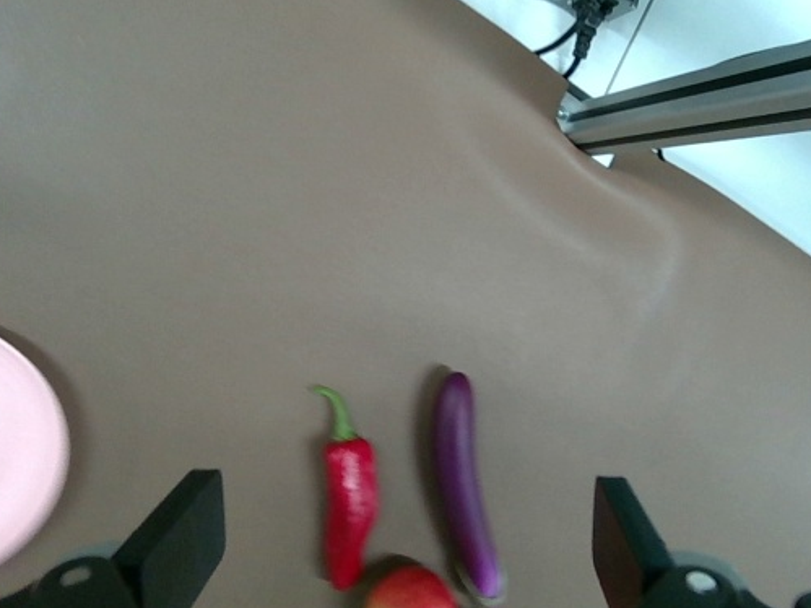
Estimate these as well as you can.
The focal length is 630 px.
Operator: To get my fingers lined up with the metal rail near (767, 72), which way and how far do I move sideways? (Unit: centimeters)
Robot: 18.9 to the right
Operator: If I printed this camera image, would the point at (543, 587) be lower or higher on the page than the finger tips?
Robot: lower
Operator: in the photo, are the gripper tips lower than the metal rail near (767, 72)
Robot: yes
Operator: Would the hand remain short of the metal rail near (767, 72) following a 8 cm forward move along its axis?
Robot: yes
